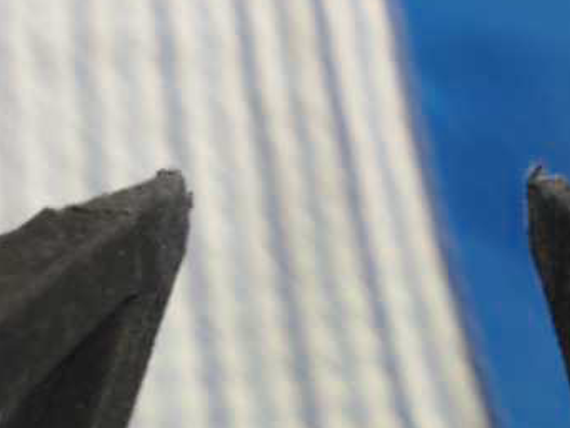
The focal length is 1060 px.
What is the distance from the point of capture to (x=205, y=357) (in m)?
0.313

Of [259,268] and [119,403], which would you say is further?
[259,268]

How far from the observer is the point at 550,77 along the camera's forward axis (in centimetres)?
34.7

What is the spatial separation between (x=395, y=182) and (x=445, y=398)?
69 millimetres

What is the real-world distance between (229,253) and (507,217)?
0.288 ft

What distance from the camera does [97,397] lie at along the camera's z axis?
13.5cm

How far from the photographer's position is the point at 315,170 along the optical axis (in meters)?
0.334

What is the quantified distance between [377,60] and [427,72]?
1.7cm

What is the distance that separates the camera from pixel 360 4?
0.354m

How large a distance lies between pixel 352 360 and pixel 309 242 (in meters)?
0.039

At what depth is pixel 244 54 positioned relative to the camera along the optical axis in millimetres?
347

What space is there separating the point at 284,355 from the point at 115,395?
0.179 m

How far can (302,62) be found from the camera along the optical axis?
1.136ft

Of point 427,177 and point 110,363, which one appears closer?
point 110,363

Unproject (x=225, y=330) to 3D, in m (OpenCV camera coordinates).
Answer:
(-0.017, 0.034, 0.316)

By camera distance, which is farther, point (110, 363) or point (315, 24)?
point (315, 24)

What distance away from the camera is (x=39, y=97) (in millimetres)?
339

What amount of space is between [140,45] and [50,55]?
2.9 cm

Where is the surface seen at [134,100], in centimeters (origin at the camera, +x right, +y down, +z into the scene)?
(-4.8, -3.6, 34.0)

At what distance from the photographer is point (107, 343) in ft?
0.462

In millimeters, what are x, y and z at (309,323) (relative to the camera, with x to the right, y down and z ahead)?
(7, 33, 317)
